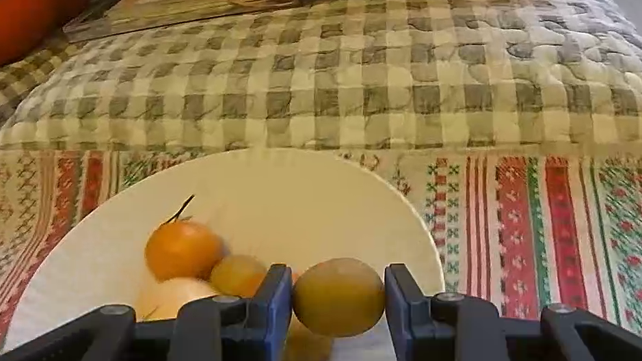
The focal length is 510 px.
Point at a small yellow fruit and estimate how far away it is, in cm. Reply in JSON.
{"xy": [339, 299], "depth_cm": 13.2}
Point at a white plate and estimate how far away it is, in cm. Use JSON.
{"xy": [297, 210], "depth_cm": 26.2}
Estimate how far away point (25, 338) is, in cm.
20.9
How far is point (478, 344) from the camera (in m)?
0.079
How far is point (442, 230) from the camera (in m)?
0.269
